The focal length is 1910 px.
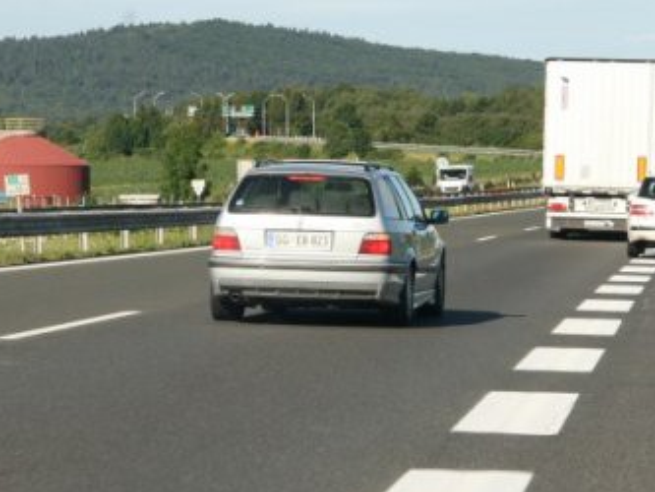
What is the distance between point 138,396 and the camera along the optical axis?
10642 mm

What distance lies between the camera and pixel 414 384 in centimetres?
1160

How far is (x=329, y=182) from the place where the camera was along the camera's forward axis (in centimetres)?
1598

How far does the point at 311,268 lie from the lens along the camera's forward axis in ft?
50.8

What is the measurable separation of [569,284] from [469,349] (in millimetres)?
9223

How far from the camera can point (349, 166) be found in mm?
16319

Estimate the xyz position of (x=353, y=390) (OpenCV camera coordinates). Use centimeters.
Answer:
(15, 84, 1116)

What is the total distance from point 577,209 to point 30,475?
31.8 meters

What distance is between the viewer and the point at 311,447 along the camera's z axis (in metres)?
8.78

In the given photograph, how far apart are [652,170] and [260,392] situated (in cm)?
2843

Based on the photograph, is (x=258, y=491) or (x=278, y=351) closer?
(x=258, y=491)

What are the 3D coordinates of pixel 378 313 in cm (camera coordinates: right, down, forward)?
(47, 63, 1768)

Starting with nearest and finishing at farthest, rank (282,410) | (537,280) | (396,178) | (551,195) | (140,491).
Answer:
(140,491)
(282,410)
(396,178)
(537,280)
(551,195)

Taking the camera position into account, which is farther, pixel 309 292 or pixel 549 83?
pixel 549 83

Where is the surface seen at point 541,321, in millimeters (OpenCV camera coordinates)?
(1902, 672, 16952)

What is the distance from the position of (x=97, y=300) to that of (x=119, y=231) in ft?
47.2

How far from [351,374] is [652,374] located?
2014 mm

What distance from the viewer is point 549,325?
1651 centimetres

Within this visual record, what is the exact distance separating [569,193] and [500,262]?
10883mm

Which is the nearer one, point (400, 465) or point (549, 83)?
point (400, 465)

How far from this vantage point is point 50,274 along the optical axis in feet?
78.3

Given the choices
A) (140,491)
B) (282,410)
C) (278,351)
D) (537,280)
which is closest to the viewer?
(140,491)

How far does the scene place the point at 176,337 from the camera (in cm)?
1443
